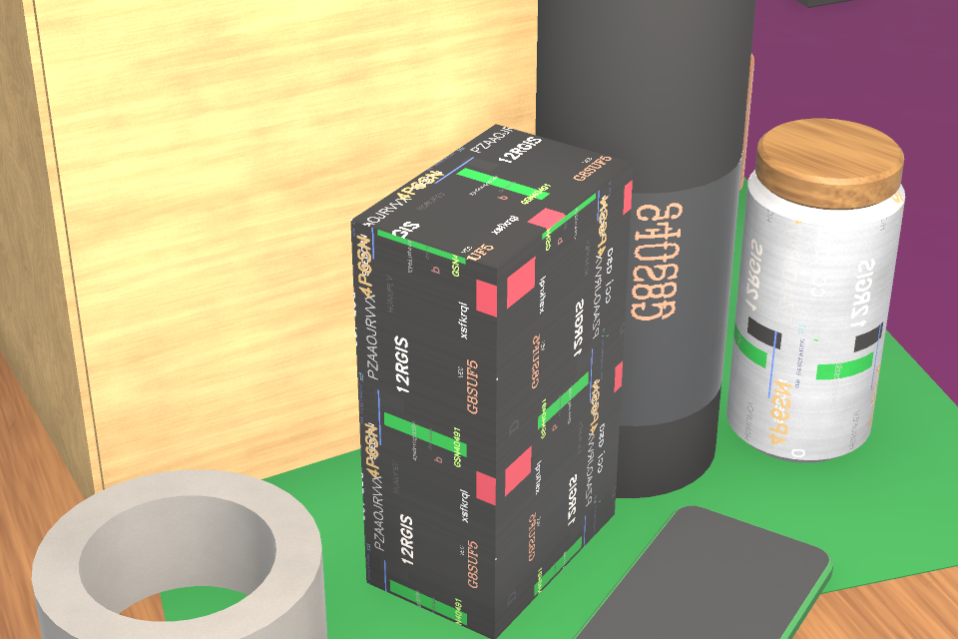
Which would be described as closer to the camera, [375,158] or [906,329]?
[375,158]

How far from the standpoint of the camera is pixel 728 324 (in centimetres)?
90.4

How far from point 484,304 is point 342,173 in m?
0.142

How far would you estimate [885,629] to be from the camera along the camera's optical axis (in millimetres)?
706

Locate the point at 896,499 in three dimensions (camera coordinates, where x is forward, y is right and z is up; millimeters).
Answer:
(778, 188, -81)

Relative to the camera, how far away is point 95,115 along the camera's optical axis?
66.5cm

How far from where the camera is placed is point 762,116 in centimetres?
297.6

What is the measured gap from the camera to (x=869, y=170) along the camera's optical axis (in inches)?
28.69

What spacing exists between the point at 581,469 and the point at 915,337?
174.3 centimetres

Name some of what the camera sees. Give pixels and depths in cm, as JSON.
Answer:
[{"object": "jar", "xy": [814, 288], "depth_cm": 74.6}]

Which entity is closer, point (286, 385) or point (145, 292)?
point (145, 292)

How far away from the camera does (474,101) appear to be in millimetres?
749

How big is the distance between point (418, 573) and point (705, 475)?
0.520ft

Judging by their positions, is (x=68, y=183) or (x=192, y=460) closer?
(x=68, y=183)

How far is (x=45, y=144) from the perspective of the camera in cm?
66.5

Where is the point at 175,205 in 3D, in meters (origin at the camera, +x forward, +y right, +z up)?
(0.701, -0.123, 0.046)

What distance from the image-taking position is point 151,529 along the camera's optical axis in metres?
0.706

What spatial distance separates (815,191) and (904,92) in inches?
96.04
